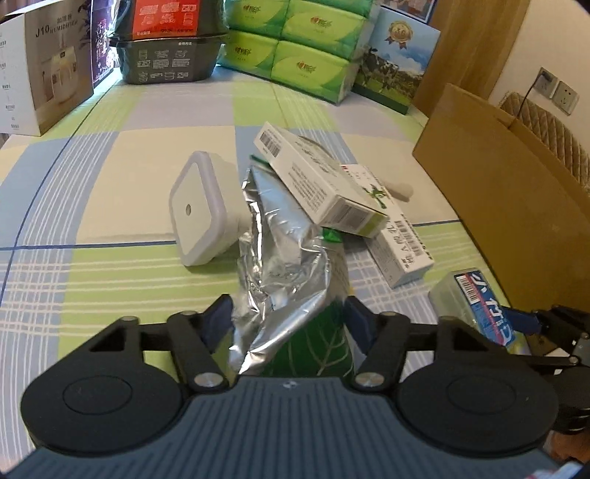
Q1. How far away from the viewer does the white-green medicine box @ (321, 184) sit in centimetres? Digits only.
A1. 17.8

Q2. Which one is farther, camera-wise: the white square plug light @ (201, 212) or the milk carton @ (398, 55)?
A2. milk carton

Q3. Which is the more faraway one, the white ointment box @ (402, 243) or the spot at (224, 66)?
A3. spot at (224, 66)

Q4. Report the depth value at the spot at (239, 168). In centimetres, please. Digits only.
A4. 26.5

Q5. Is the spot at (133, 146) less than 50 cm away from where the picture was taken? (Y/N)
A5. Y

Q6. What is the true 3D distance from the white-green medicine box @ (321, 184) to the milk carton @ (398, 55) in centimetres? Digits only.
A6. 42.7

